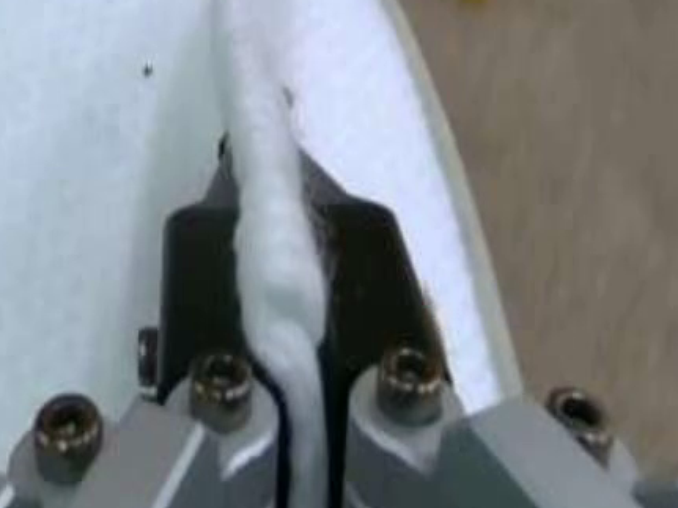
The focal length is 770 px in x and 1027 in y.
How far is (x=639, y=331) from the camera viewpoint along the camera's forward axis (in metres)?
0.42

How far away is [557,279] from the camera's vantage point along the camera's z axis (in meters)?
0.43

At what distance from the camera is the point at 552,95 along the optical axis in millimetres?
589

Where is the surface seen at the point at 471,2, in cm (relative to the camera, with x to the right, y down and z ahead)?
(10.3, -15.4, 63.3)

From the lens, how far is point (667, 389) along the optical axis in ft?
1.30

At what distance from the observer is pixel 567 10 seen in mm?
719

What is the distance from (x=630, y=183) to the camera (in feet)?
1.75

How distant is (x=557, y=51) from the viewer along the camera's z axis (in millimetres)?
648

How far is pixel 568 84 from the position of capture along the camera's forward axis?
2.008 feet
